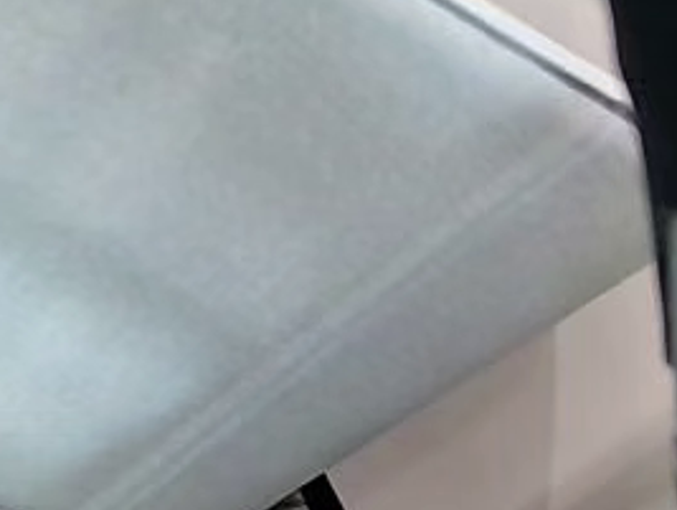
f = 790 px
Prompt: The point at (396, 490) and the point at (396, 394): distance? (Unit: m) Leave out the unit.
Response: 0.571

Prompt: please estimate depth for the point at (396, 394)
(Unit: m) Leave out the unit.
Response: 0.574

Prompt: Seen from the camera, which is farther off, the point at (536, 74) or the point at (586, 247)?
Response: point at (586, 247)

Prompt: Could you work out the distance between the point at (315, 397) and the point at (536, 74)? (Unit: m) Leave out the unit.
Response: 0.261

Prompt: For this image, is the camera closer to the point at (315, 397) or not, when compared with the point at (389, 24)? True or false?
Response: False.

